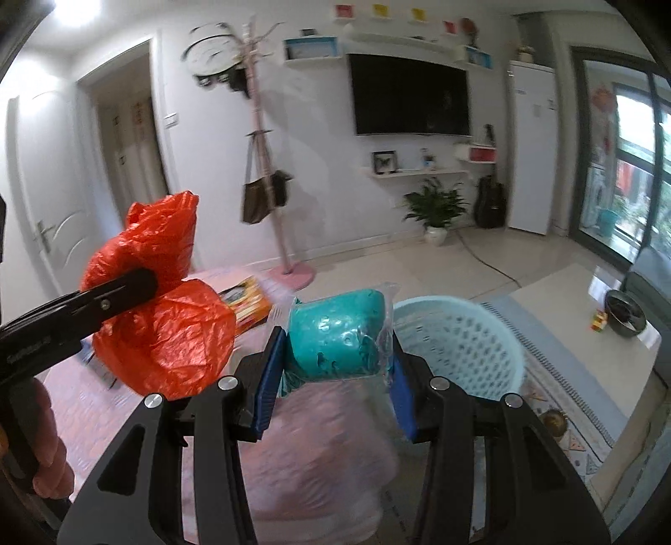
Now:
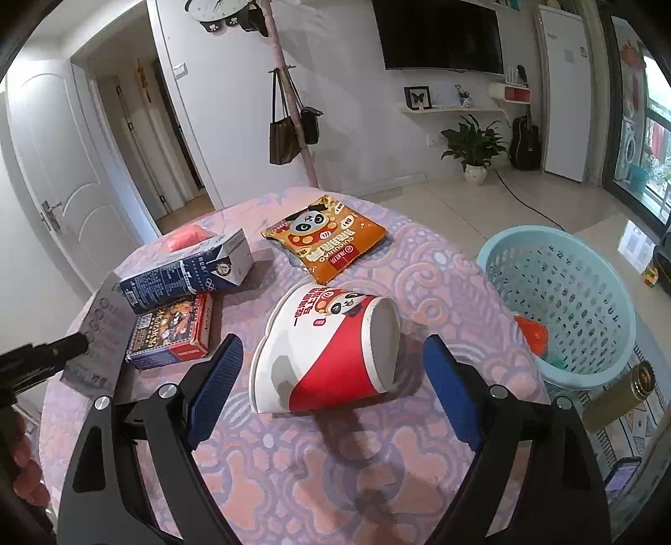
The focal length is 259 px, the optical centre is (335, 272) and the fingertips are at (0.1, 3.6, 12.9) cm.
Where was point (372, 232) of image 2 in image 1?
[267, 307]
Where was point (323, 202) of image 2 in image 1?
[246, 283]
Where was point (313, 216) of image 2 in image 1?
[237, 292]
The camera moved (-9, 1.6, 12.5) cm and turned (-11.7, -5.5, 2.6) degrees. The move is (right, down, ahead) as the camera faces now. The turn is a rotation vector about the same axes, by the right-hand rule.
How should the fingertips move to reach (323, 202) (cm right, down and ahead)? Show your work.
Match in image 1: (246, 283)
Lens distortion: too large to triangulate
Depth: about 27.7 cm
Right of the camera: about -1.2 cm
Down from the camera: about -7.7 cm
Offset = (right, down, depth) - fingertips = (-1.2, -7.7, 27.7) - (0.1, 3.6, 12.9) = (-1.3, -11.3, 14.8) cm
Between the fingers? no
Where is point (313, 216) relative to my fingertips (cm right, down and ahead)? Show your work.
Match in image 1: (237, 292)
Lens distortion: too large to triangulate
Depth: about 26.3 cm
Right of the camera: about -2.3 cm
Down from the camera: about -5.9 cm
Offset = (right, down, depth) - fingertips = (-2.3, -5.9, 26.3) - (0.1, 3.6, 12.9) = (-2.4, -9.5, 13.4) cm
Between the fingers? no
